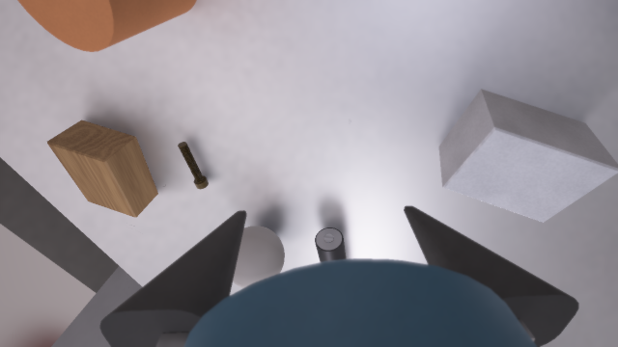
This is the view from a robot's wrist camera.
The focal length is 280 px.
Input: What move in the plane perpendicular to the gripper's axis makes the tool tip face the spot at (x=137, y=266) head-on, in centimetres? Digits only. Count right and down as positive.
Output: (-25.2, +24.8)
Input: aligned with the ball within 4 cm?
Output: no
Input: Sideways, where's the bolt compared to the fingertips, in centimetres? Digits only. Use signs: + is right.
Output: -8.6
